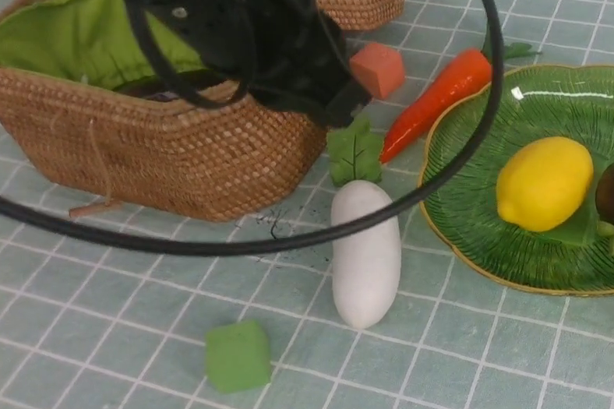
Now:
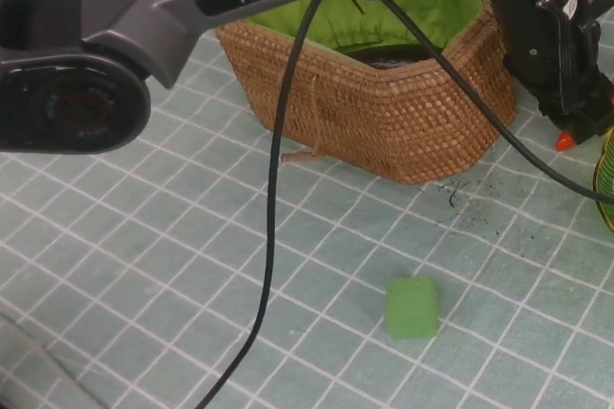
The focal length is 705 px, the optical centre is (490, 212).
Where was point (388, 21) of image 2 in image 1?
[178, 48]
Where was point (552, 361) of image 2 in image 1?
[397, 384]
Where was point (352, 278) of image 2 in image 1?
[168, 335]
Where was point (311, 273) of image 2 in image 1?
[121, 337]
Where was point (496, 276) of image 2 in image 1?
[330, 305]
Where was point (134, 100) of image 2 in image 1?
moved
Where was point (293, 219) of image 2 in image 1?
[94, 279]
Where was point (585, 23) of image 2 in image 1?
moved
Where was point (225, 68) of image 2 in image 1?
out of view
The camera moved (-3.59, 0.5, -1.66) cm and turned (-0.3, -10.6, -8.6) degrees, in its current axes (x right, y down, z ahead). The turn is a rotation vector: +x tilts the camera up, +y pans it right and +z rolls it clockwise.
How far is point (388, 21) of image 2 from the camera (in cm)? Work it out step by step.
Match in image 1: (178, 48)
Lens distortion: small
Corrected for the turn = (178, 48) rotated by (0.3, 10.6, 8.6) degrees = (349, 21)
Shift in x = 349 - 388 = -39 px
Pixels from centre = 349 - 490 = -141 px
Depth = (focal length × move right - pixels from centre × move ahead) / shift = (705 × (-3.59) - (-141) × (-1.66)) / (-39) = (-2530.95 - 234.06) / (-39) = -2765.01 / (-39) = 70.9 cm
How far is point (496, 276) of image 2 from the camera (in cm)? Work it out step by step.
Match in image 1: (330, 305)
Lens distortion: small
Corrected for the turn = (330, 305) rotated by (0.3, 10.6, 8.6) degrees = (451, 284)
Shift in x = 451 - 496 = -45 px
Pixels from centre = 451 - 490 = -39 px
Depth = (focal length × move right - pixels from centre × move ahead) / shift = (705 × (-3.59) - (-39) × (-1.66)) / (-45) = (-2530.95 - 64.74) / (-45) = -2595.69 / (-45) = 57.7 cm
